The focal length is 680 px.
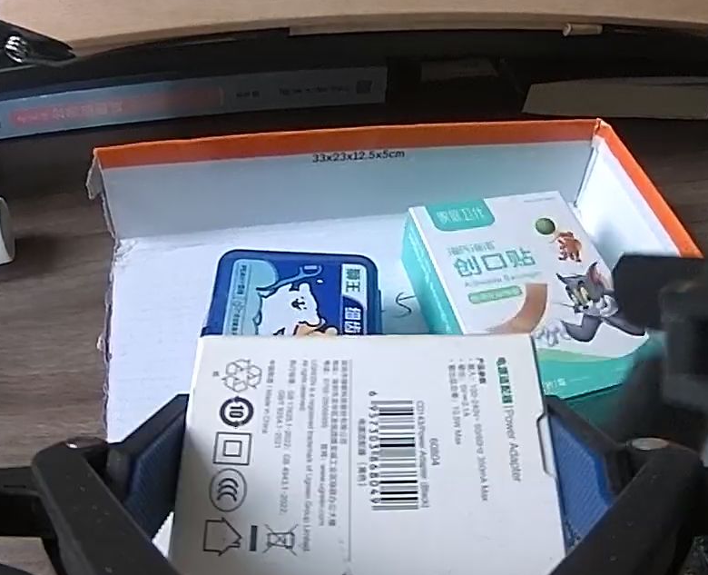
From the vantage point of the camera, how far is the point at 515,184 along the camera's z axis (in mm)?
298

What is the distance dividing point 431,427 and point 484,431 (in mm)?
10

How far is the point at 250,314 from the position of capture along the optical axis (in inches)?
8.71

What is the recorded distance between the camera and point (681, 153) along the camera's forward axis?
36.1 cm

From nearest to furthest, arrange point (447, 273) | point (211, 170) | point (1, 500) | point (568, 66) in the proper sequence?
point (1, 500) < point (447, 273) < point (211, 170) < point (568, 66)

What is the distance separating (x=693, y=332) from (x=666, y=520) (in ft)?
0.098

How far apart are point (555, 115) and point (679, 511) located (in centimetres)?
31.6

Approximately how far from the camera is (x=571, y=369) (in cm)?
21.4

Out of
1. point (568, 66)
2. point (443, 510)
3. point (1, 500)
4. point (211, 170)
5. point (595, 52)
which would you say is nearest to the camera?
point (1, 500)

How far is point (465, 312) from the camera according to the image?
0.228 m

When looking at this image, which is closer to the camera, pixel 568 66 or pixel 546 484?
pixel 546 484

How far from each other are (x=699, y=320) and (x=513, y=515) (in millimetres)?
49

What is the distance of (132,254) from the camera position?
27.9 centimetres

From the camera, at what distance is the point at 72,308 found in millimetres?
260

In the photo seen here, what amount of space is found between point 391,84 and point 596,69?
11.5 centimetres

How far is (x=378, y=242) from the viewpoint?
0.290 m

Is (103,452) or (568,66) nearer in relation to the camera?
(103,452)

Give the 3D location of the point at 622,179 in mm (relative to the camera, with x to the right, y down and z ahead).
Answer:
(116, -46, 275)

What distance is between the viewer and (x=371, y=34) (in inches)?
10.68

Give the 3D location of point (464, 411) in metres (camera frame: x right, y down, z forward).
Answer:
(0.021, 0.024, 0.129)

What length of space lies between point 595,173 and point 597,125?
23mm

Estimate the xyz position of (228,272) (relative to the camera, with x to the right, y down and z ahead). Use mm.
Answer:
(-43, -5, 232)
